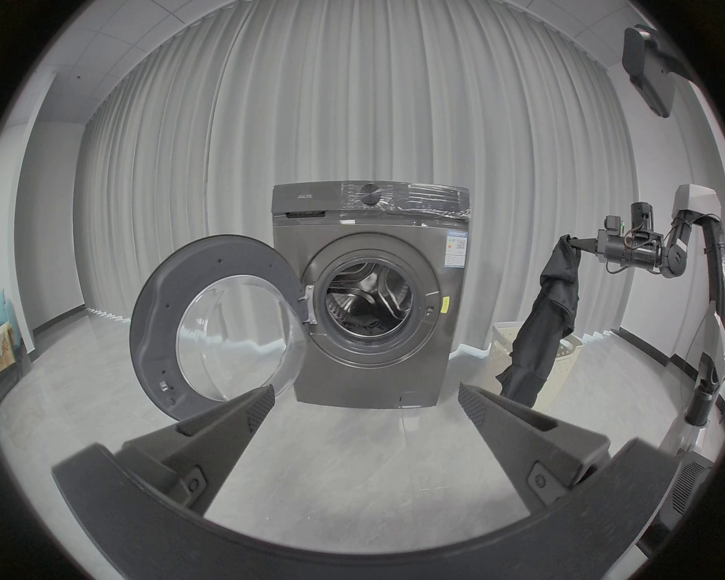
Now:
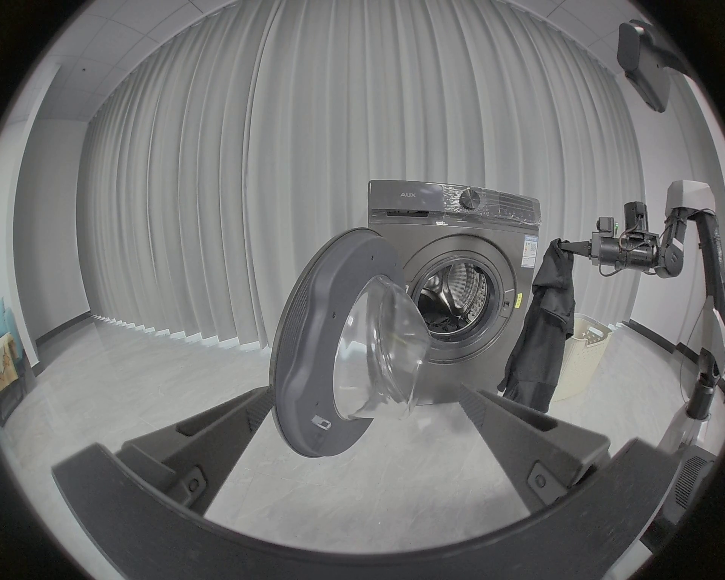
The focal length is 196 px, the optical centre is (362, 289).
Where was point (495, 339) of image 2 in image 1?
[421, 346]
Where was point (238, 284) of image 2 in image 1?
hidden
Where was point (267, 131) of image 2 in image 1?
[223, 142]
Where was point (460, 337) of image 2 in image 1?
[382, 341]
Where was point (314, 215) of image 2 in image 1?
[261, 218]
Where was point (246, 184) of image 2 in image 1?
[206, 191]
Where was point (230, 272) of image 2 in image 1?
hidden
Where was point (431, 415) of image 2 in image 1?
[356, 419]
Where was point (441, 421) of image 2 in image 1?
[364, 427]
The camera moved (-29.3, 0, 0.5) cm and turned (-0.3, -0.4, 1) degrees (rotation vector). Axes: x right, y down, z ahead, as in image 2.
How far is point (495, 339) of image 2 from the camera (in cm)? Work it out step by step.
Same point in image 1: (421, 346)
Lens distortion: too large to triangulate
Depth: about 63.9 cm
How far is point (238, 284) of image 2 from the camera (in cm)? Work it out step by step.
Same point in image 1: hidden, so can't triangulate
Depth: about 104.3 cm
